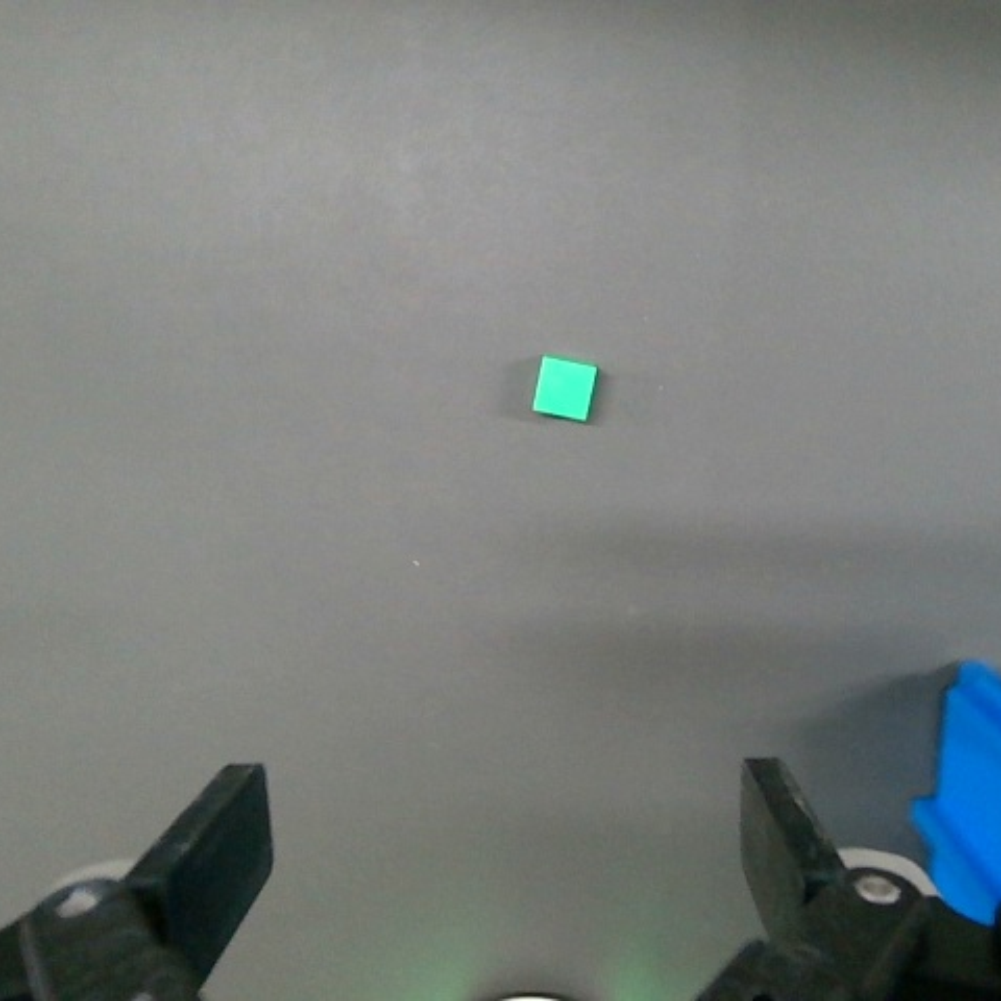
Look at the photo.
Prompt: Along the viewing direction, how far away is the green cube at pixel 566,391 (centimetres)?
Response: Approx. 52.1cm

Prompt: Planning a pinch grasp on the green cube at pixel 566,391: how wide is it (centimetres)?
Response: Approx. 3.7cm

